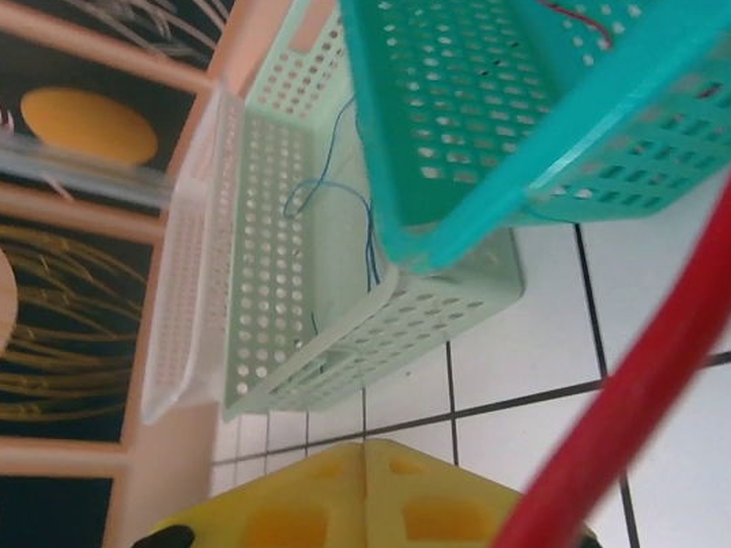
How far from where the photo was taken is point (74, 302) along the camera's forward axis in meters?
0.764

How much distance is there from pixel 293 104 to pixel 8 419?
545 mm

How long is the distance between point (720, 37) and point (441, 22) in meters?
0.197

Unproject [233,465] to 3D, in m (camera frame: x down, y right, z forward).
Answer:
(0.224, -0.154, 0.624)

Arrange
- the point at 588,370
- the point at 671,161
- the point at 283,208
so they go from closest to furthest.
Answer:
the point at 671,161, the point at 588,370, the point at 283,208

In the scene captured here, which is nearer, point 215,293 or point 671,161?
point 671,161

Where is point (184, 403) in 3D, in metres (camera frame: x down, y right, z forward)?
(0.130, -0.182, 0.535)

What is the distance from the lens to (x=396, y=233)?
178mm

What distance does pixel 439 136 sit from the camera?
0.215 m

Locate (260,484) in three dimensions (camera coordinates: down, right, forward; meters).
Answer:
(0.029, -0.014, 0.073)

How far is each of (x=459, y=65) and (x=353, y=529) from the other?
0.770 ft

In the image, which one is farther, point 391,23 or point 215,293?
point 215,293

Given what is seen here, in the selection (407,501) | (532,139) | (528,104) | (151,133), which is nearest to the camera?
(407,501)

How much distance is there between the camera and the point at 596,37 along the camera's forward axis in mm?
253

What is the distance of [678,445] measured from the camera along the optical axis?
19.0cm

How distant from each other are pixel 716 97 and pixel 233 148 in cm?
45.6

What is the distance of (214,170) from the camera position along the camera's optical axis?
0.511 meters

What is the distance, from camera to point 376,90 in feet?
0.727

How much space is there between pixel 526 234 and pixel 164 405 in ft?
1.320

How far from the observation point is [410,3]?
275mm

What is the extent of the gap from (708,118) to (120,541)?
30.89 inches

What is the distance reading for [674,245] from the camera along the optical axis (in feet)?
0.672

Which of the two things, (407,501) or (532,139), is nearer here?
(407,501)
